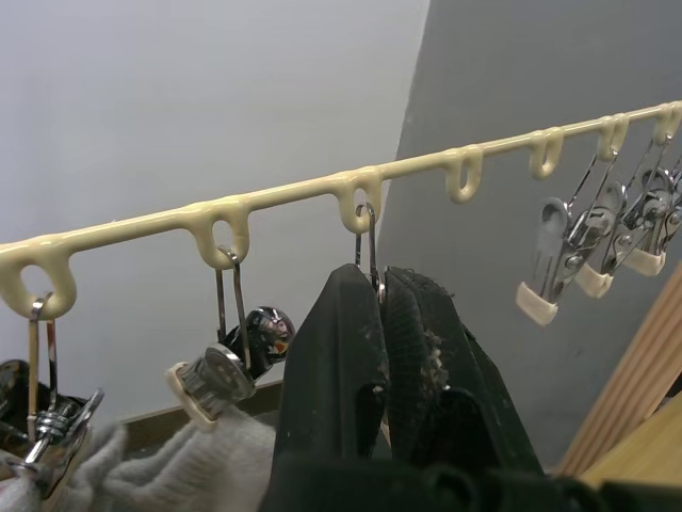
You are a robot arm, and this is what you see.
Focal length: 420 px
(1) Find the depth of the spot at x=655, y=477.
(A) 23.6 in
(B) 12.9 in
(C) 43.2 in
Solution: B
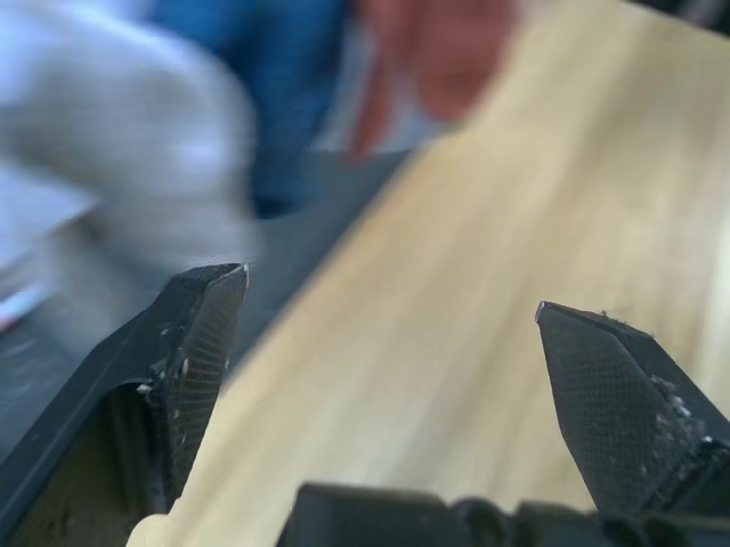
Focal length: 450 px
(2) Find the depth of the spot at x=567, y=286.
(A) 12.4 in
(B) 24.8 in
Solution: A
